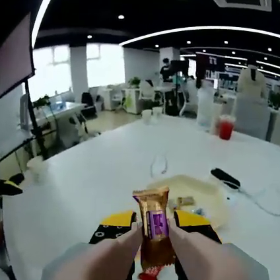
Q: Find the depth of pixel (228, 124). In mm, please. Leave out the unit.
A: 614
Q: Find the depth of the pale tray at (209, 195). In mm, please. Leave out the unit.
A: 330
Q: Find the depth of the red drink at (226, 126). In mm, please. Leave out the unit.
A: 624
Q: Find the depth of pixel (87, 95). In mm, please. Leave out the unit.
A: 2313
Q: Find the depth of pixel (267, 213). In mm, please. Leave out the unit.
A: 225
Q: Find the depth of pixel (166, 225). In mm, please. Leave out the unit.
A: 100
